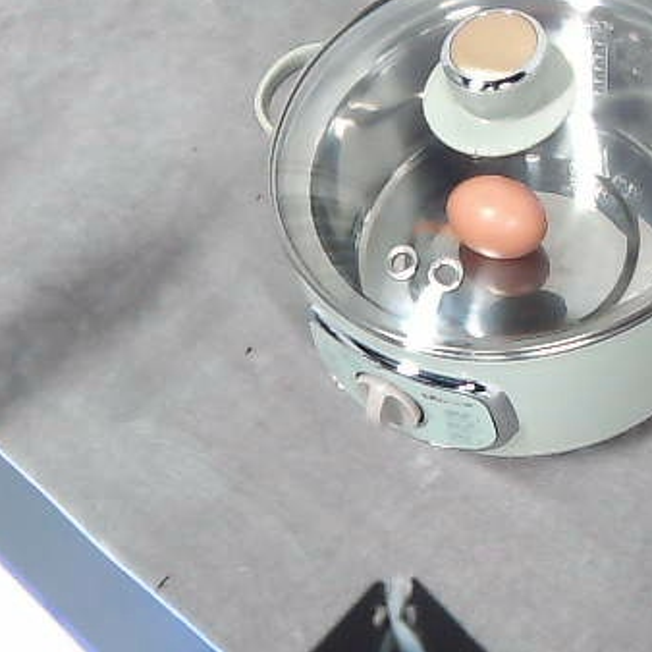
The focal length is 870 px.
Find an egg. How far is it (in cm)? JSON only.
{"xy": [494, 215], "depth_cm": 46.2}
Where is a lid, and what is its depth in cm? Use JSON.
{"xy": [620, 99], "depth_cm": 47.6}
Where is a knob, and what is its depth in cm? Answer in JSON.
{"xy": [388, 407], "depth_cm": 43.6}
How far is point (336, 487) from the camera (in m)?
0.524
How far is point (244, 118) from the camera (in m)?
0.656
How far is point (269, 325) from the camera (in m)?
0.579
